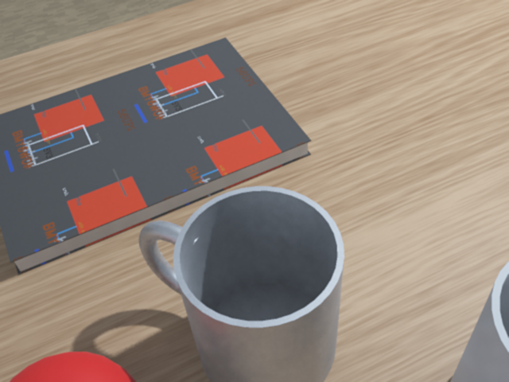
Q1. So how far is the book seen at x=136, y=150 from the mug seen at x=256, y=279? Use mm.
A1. approx. 141 mm

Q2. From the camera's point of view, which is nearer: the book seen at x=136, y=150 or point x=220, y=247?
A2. point x=220, y=247

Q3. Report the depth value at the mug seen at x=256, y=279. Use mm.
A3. approx. 364 mm

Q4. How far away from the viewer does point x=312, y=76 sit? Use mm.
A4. approx. 503 mm

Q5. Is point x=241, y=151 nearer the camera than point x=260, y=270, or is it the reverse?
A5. point x=260, y=270

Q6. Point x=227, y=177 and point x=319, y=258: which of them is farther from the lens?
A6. point x=227, y=177

